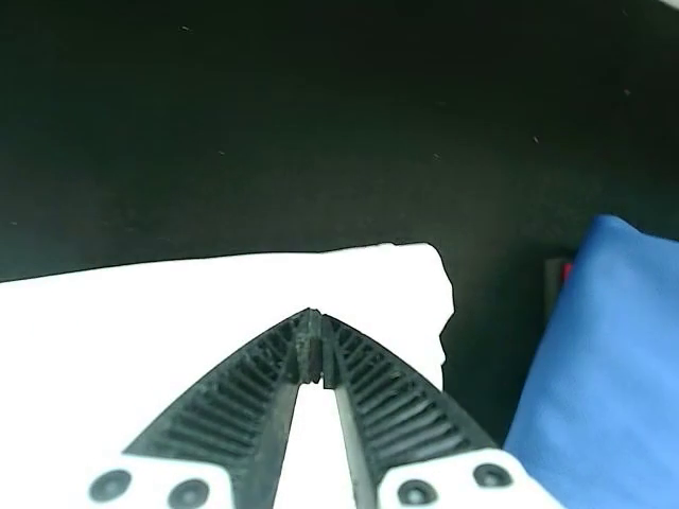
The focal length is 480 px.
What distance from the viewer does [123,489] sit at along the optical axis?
0.240 ft

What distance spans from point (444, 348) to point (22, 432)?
0.710ft

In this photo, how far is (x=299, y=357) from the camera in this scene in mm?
120

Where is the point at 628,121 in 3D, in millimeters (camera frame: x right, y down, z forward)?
(167, -71, 274)

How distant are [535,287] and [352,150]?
0.125 meters

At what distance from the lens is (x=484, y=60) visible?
0.905ft

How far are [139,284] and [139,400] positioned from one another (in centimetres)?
5.8

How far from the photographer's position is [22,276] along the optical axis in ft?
0.827

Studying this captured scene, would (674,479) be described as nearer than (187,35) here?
Yes

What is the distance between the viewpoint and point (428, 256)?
0.262 m

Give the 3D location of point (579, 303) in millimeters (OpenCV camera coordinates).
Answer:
(104, 24, 205)

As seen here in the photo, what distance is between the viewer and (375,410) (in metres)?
0.093

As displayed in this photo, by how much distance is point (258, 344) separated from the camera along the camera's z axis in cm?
11.6

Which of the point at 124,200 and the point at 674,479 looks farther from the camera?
the point at 124,200

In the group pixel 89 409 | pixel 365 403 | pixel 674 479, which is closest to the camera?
pixel 365 403

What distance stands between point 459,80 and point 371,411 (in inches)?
9.06

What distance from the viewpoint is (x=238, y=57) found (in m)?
0.270

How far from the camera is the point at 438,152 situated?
0.269 m

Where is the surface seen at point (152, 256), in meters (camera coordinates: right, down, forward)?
(-0.097, 0.005, 0.257)

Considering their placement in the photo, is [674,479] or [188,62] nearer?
[674,479]

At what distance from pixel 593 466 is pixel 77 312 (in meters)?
0.238

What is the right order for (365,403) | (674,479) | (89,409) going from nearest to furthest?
(365,403)
(674,479)
(89,409)

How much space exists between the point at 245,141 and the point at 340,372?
0.188 metres
